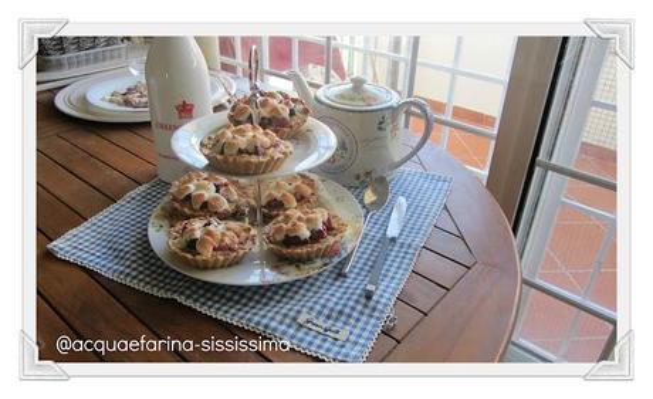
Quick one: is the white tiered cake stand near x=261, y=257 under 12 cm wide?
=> No
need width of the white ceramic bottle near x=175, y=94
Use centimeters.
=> Just about 8.8 cm.
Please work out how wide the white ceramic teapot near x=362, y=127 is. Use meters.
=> Probably around 0.209 m.
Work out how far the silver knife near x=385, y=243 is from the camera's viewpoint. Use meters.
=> The depth is 0.873 m.
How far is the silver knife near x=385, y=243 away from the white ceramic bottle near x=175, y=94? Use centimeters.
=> approx 36.0 cm
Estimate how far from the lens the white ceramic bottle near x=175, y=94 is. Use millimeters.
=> 947 mm.
